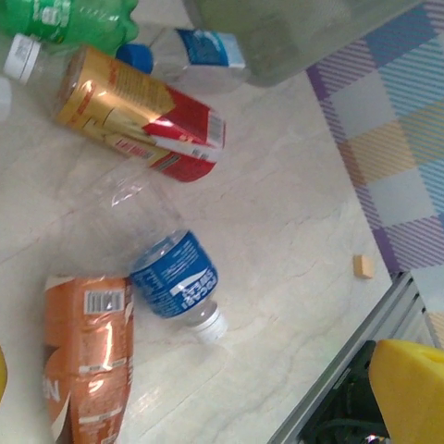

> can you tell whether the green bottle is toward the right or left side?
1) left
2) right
1
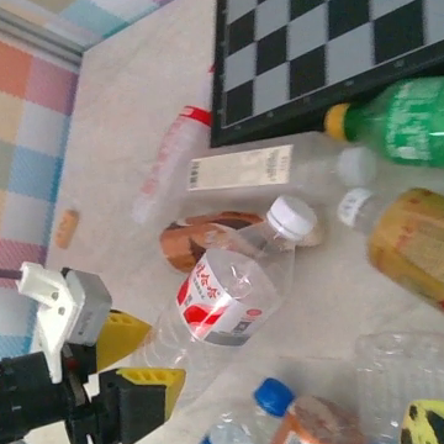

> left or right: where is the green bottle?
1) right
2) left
1
